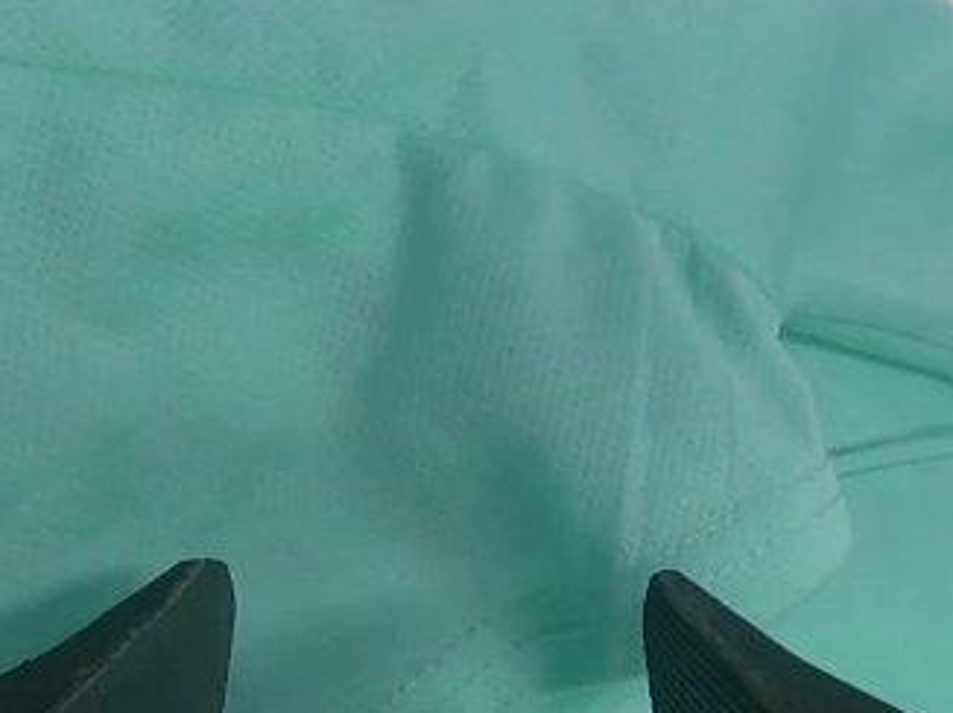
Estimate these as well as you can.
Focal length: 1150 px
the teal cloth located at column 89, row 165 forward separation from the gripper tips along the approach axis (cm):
4
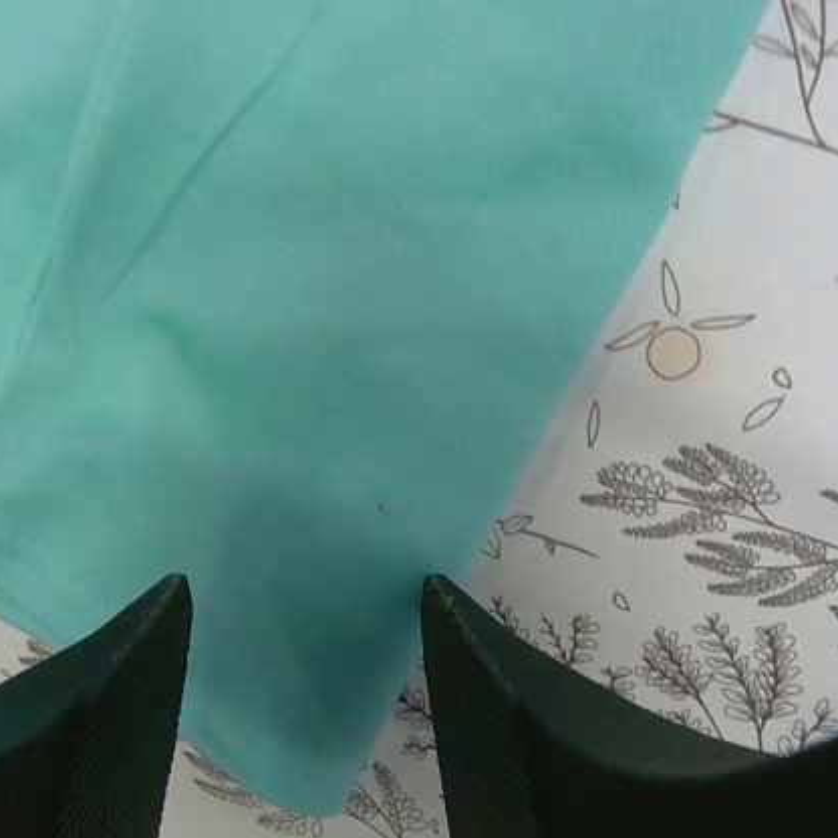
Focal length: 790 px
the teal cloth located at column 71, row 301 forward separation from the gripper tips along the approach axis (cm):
6
